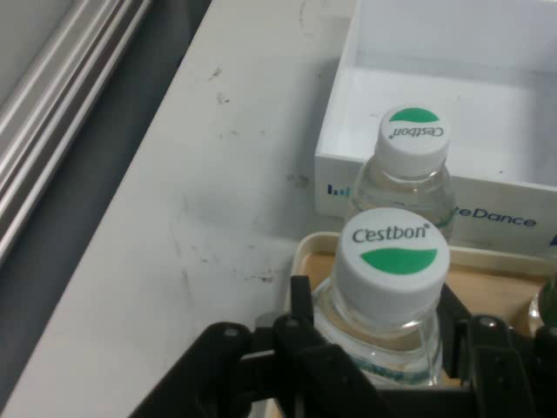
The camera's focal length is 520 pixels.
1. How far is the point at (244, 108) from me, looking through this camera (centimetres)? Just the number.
51.2
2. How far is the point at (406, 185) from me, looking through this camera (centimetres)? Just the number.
25.2
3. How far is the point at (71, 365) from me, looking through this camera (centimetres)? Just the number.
39.1
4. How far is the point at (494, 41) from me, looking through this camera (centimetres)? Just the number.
48.9
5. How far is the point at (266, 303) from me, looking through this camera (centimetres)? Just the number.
40.4
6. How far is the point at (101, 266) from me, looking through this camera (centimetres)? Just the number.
43.3
